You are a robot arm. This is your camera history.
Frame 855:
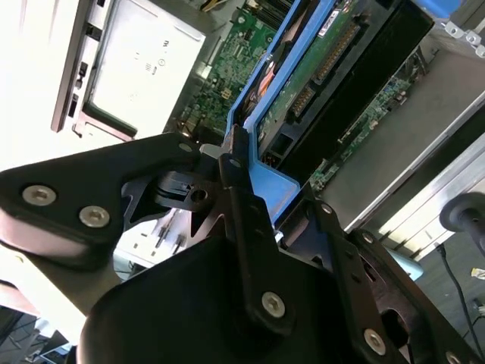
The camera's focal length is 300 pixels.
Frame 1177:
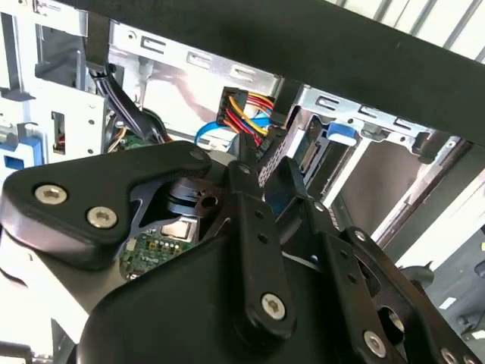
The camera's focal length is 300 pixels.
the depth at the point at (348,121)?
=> 174 millimeters, roughly.
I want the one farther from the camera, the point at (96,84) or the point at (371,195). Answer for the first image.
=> Probably the point at (371,195).
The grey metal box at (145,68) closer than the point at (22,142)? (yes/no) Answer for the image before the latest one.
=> Yes.
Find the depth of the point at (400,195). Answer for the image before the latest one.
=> Roughly 312 millimeters from the viewpoint.
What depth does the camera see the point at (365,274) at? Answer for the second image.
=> Looks like 108 millimeters.
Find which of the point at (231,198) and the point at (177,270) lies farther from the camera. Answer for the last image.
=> Farther: the point at (231,198)
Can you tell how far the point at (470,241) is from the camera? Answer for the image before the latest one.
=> The depth is 1599 millimeters.
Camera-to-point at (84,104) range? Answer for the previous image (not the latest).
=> The camera is 295 millimeters from the point at (84,104).
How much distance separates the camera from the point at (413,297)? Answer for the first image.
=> Estimated at 95 millimeters.
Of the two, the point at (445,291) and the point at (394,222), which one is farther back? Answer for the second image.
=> The point at (445,291).
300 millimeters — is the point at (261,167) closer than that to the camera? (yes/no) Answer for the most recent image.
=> Yes.
